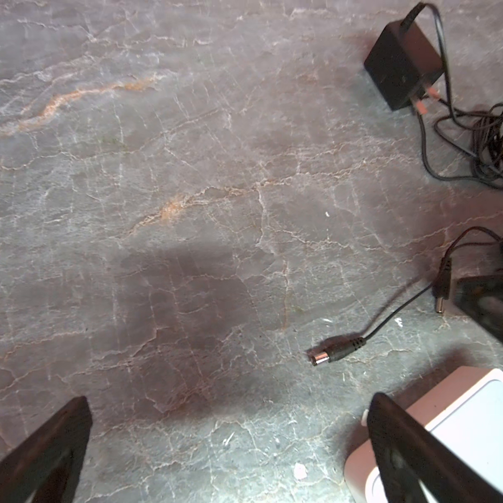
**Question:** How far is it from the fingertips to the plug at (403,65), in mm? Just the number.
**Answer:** 251

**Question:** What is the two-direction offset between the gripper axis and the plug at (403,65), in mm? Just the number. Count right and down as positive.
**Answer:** (134, -108)

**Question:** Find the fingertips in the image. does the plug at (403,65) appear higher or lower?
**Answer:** higher

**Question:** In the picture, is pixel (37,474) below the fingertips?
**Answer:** yes

